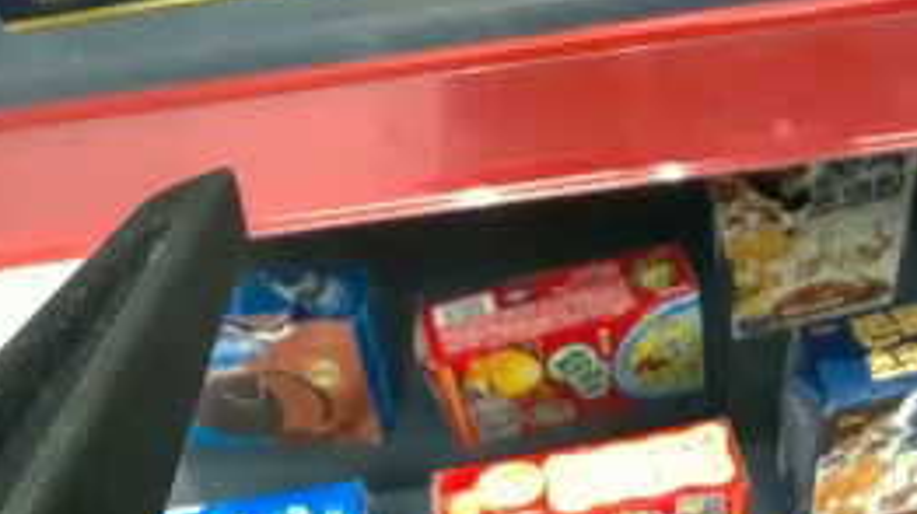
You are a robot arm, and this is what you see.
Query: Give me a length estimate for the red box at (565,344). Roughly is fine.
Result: 14 cm
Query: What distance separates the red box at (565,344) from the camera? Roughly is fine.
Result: 59 cm
